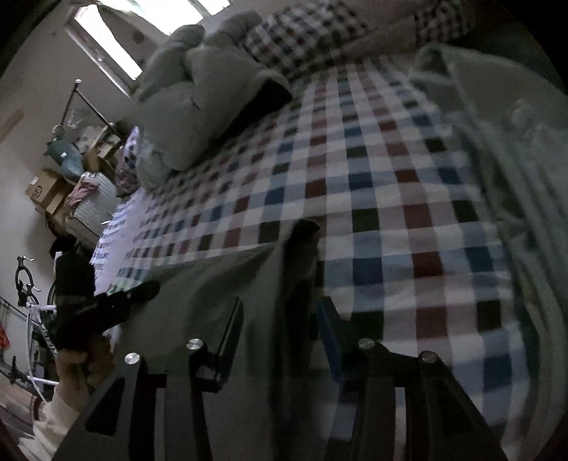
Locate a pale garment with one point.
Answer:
(504, 170)

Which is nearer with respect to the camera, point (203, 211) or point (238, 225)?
point (238, 225)

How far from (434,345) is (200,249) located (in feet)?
0.900

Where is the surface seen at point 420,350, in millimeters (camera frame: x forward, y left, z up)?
(108, -91, -68)

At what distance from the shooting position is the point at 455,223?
0.140 metres

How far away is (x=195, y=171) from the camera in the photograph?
1.501 ft

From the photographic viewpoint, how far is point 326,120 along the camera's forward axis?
0.295 meters

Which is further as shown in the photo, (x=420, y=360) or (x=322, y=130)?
(x=322, y=130)

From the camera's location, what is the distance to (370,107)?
263mm

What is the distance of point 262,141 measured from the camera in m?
0.347

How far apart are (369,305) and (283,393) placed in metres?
0.089

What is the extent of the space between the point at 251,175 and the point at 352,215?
170mm

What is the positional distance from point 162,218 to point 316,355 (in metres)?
0.423

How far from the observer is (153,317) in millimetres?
218

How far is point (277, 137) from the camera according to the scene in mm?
330

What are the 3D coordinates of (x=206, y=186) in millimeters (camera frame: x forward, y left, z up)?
(369, 133, 107)

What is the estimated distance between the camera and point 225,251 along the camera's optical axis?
0.803ft

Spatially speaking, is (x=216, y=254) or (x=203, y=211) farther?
(x=203, y=211)
